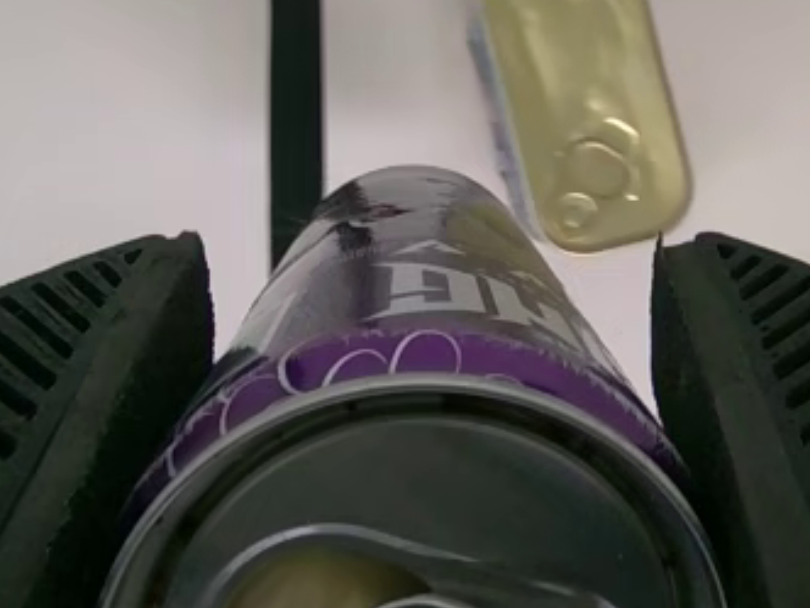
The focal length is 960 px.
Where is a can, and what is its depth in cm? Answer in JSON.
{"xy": [415, 560], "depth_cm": 8.1}
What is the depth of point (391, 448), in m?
0.08
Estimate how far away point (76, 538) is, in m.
0.08
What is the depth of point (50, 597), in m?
0.07
